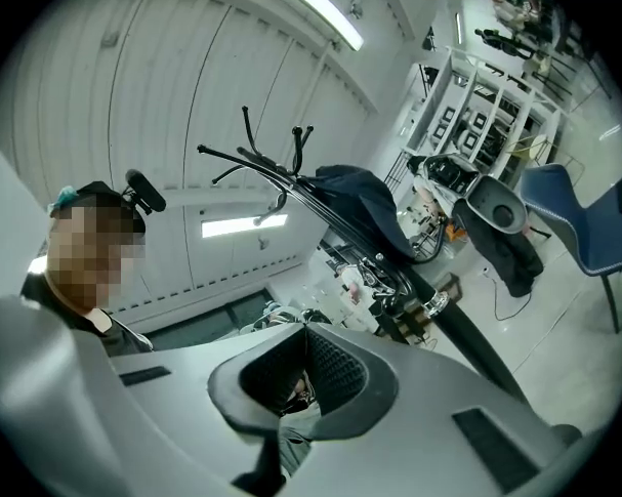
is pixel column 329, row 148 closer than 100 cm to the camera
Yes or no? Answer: No
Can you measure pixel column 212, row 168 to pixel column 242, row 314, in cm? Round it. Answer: 259 cm
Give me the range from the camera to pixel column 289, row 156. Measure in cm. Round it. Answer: 189 cm
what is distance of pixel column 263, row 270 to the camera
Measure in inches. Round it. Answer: 128 in
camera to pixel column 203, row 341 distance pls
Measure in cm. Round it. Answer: 213 cm
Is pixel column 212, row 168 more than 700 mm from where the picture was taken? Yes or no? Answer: Yes
